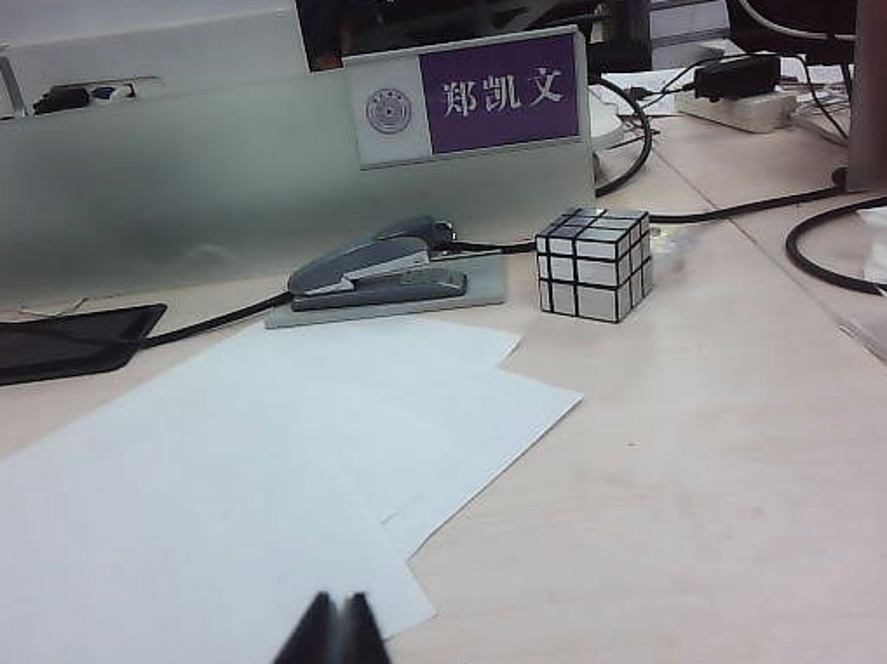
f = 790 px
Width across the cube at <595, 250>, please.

about 3.0 inches

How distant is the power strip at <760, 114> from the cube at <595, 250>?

about 18.4 inches

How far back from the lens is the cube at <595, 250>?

about 20.1 inches

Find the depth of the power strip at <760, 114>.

about 33.9 inches

